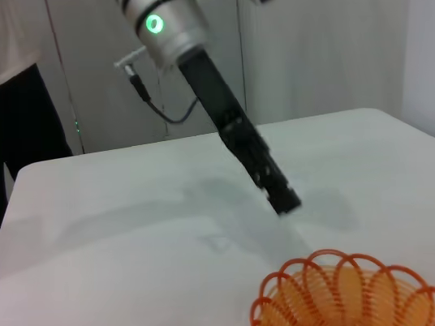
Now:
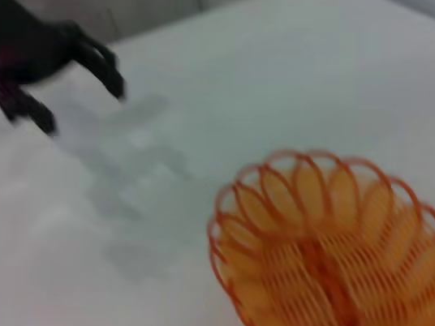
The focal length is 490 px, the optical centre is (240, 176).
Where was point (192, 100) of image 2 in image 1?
[243, 191]
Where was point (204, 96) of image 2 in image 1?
[255, 189]
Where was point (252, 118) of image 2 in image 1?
[299, 215]
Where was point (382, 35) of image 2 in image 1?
[427, 157]
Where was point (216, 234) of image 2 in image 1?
[257, 316]
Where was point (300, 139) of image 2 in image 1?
[344, 239]
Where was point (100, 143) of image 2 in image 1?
[154, 218]
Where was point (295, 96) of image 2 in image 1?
[341, 200]
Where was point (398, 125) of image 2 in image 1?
out of view
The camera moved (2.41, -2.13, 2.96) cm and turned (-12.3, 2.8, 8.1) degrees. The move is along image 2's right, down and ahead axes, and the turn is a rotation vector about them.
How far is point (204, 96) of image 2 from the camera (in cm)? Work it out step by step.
In image 1: (255, 189)
Lens distortion: small
With the camera's turn undone = (255, 189) rotated by (12.3, -2.8, -8.1) degrees = (225, 82)
Shift in x = 225 − 204 = 21 px
Pixels from centre = 225 − 240 = -15 px
Depth = (focal length × move right − pixels from centre × move ahead) ÷ shift = (490 × 2.41 − (-15) × 2.96) ÷ 21 = (1180.9 − (-44.4)) ÷ 21 = 1225.3 ÷ 21 = 58.3 cm
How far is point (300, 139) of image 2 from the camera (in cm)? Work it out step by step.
In image 1: (344, 239)
Lens distortion: small
With the camera's turn undone = (344, 239) rotated by (12.3, -2.8, -8.1) degrees = (319, 120)
Shift in x = 319 − 300 = 19 px
Pixels from centre = 319 − 240 = 79 px
Depth = (focal length × move right − pixels from centre × move ahead) ÷ shift = (490 × 2.41 − 79 × 2.96) ÷ 19 = (1180.9 − 233.84) ÷ 19 = 947.06 ÷ 19 = 49.8 cm
